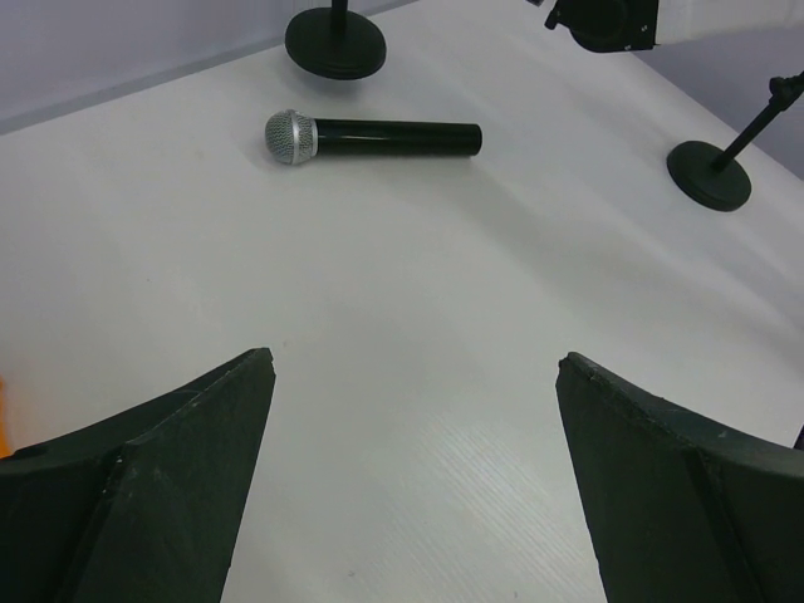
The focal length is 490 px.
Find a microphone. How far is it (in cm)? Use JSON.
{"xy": [297, 137], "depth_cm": 46.3}
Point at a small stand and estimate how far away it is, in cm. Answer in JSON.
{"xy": [705, 170], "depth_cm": 63.8}
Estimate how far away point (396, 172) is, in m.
0.53
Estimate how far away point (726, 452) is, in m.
0.07
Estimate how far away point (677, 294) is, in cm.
53.5
